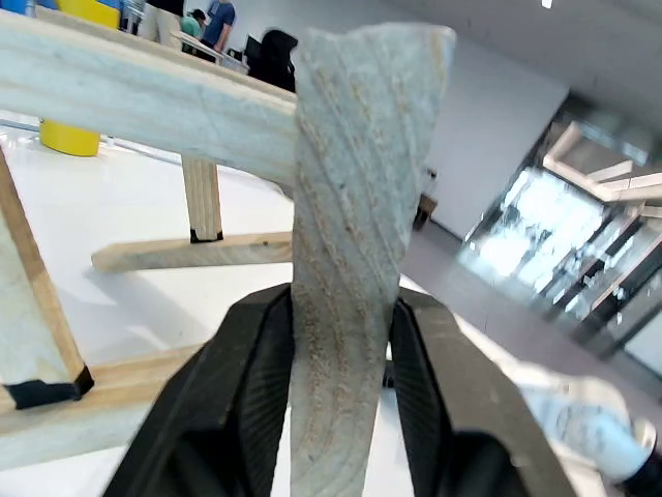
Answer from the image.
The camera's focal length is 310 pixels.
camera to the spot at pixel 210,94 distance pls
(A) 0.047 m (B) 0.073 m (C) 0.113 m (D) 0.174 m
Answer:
(B)
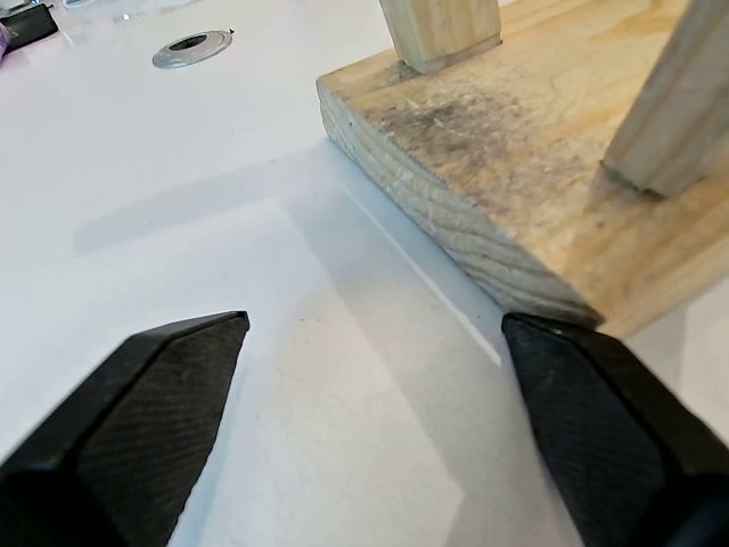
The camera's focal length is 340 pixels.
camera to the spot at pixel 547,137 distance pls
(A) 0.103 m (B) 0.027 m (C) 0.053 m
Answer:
(A)
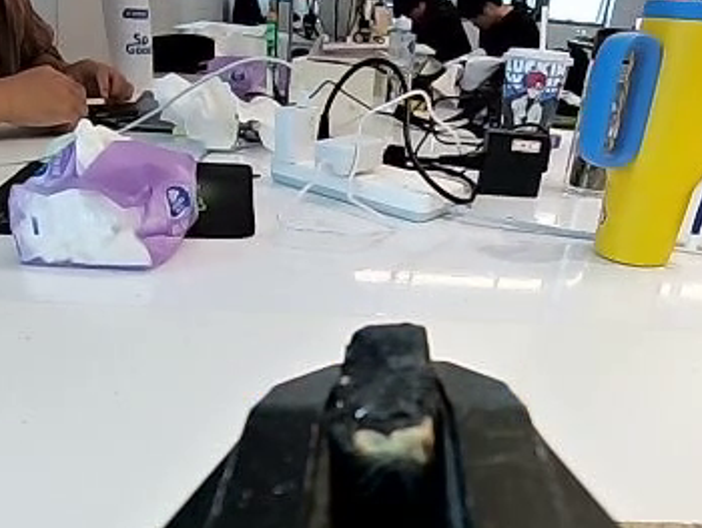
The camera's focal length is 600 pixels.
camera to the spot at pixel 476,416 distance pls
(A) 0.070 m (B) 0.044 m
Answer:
(A)
